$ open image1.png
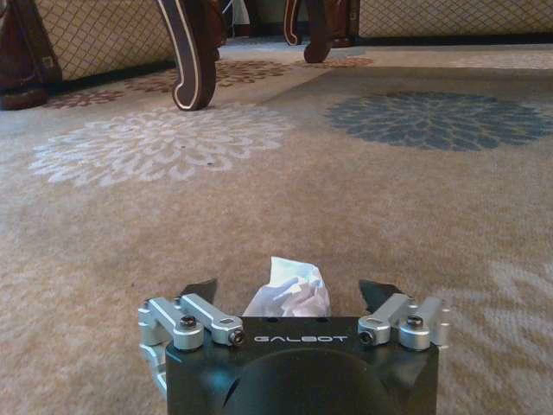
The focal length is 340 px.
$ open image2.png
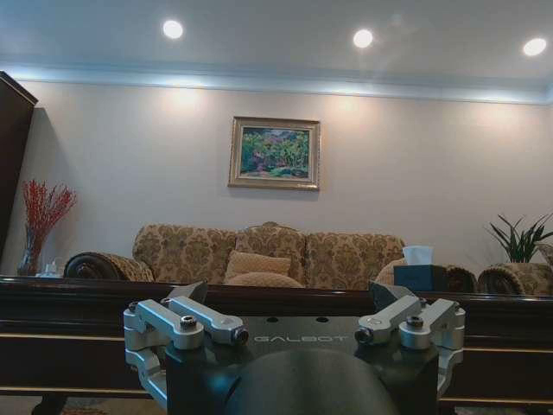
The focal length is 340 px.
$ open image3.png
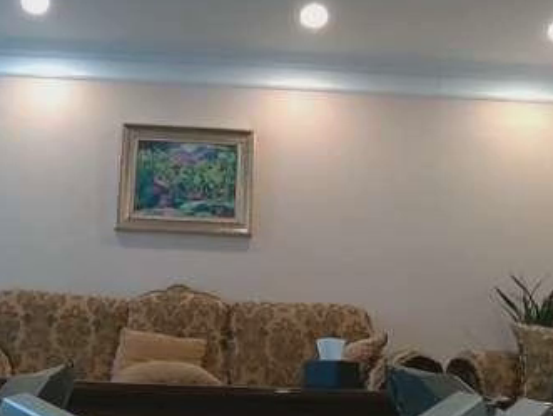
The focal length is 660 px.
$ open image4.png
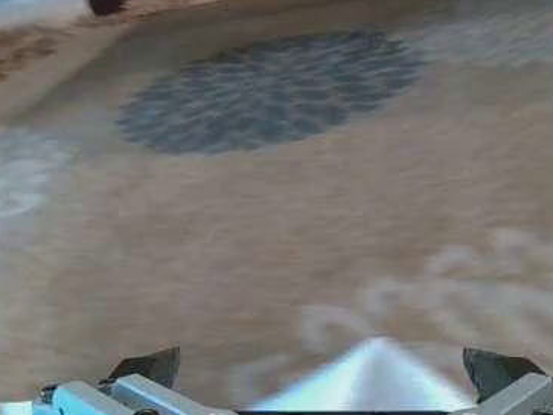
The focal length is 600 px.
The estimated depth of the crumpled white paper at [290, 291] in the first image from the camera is 7.6 inches.
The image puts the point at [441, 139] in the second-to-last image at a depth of 162.6 inches.
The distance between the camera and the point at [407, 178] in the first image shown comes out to 15.5 inches.
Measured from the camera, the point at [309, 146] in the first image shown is 19.9 inches away.
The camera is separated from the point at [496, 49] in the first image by 49.5 inches.
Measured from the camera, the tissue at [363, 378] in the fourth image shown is 11.8 inches away.
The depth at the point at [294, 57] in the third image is 160.6 inches.
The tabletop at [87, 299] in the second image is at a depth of 24.2 inches.
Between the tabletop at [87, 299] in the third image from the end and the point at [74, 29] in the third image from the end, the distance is 116.5 inches.
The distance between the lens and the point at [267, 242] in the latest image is 17.0 inches.
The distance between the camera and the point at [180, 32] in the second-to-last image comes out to 150.6 inches.
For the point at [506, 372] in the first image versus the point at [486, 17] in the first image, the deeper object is the point at [486, 17] in the first image.
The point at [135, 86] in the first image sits 41.9 inches from the camera.
